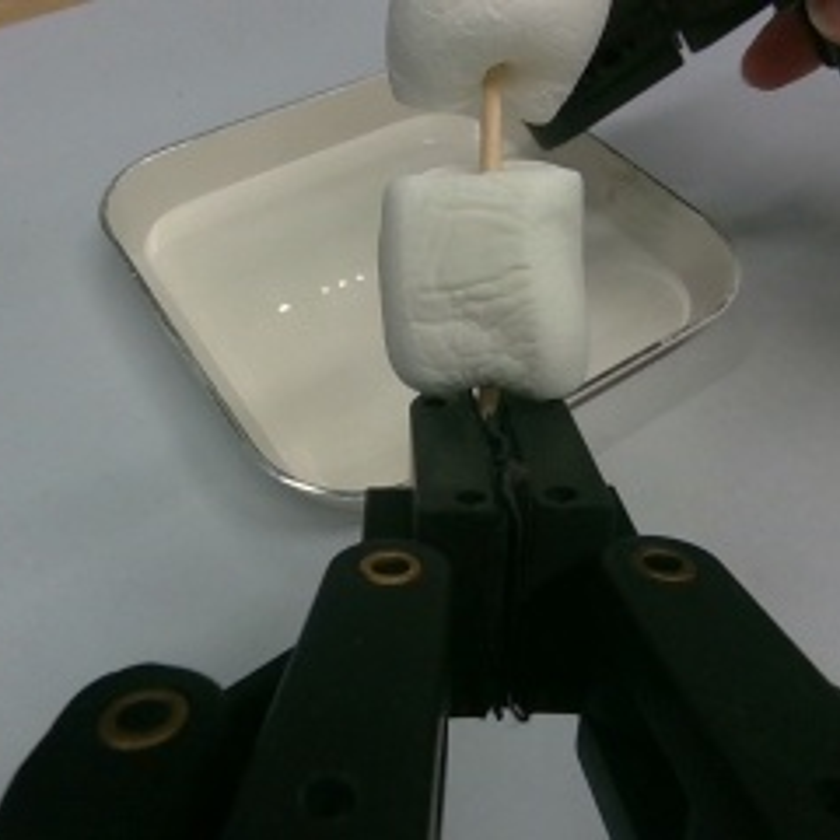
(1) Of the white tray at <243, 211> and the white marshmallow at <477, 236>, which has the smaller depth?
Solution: the white marshmallow
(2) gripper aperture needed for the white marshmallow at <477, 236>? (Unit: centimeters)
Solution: around 2.6 cm
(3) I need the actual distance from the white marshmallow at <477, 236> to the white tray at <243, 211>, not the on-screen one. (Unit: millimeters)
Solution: around 177 mm
